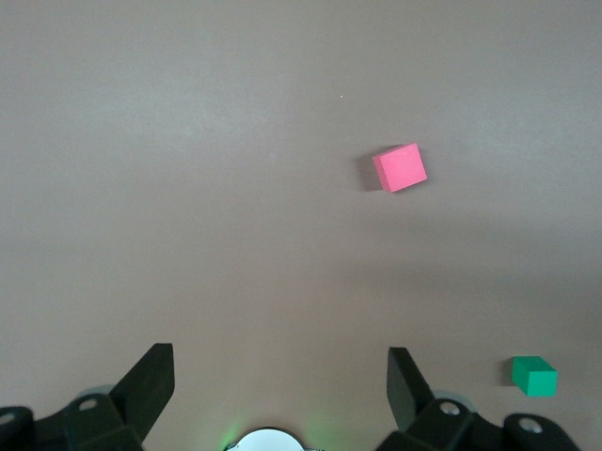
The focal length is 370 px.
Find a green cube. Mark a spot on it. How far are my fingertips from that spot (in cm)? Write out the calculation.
Where the fingertips would meet: at (281, 367), depth: about 16.4 cm
Green cube: at (536, 378), depth: about 63.5 cm
Forward = object depth - fingertip depth = 63.5 - 16.4 = 47.1 cm
Right of the fingertips: about 42.0 cm
Down from the fingertips: about 20.0 cm
Straight-line distance = sqrt(forward^2 + right^2 + down^2) = sqrt(47.1^2 + 42.0^2 + 20.0^2) = 66.2 cm
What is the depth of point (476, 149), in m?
0.612
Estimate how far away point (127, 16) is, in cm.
57.8
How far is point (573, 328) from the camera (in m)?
0.671
